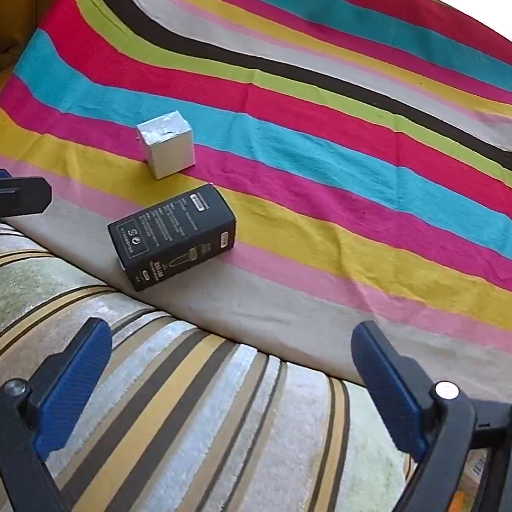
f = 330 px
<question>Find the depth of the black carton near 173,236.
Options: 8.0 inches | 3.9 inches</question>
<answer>8.0 inches</answer>
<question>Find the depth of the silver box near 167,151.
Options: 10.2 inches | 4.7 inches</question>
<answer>10.2 inches</answer>
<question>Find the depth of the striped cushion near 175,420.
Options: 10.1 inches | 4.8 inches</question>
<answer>4.8 inches</answer>
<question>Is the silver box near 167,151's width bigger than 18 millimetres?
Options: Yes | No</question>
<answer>Yes</answer>
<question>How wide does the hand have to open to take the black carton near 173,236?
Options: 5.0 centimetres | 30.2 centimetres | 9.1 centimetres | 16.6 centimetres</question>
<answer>5.0 centimetres</answer>
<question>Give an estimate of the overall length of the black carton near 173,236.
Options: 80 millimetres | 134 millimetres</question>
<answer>80 millimetres</answer>
